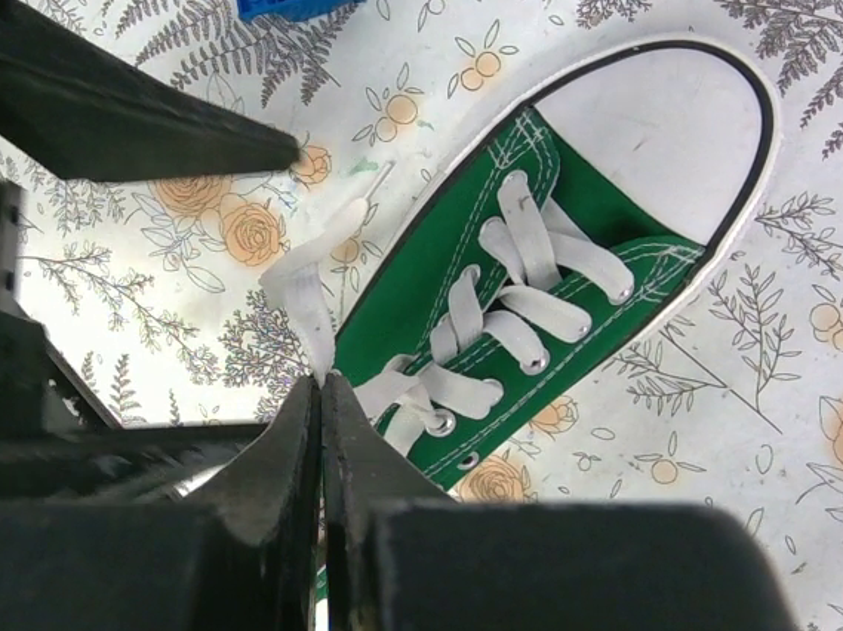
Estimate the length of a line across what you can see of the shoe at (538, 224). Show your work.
True size ≈ 8.5 cm
Edges: (476, 144), (629, 342)
Size in pixels = sqrt((629 - 476)^2 + (342 - 144)^2) = 250 px
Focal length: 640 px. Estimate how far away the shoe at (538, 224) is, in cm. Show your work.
Depth = focal length * true size / size in pixels = 640 * 8.5 / 250 = 21.8 cm
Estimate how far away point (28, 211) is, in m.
0.318
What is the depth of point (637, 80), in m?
0.198
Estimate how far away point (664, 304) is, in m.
0.208
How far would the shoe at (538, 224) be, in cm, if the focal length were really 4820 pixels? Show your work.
Depth = focal length * true size / size in pixels = 4820 * 8.5 / 250 = 163.9 cm
